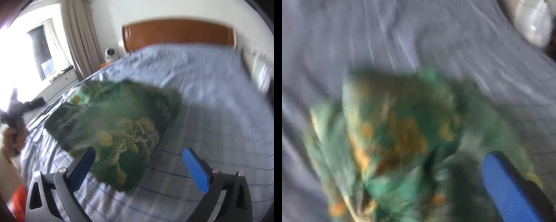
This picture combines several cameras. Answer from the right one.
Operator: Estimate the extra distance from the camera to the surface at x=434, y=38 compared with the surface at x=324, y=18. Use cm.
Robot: 11.3
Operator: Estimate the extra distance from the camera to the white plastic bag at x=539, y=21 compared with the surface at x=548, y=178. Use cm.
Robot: 123.0
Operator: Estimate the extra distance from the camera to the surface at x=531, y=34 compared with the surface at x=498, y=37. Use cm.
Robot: 63.9
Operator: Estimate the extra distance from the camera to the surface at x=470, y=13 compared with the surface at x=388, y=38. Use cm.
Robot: 49.8
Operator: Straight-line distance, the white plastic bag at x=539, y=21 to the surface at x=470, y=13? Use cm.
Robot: 74.0
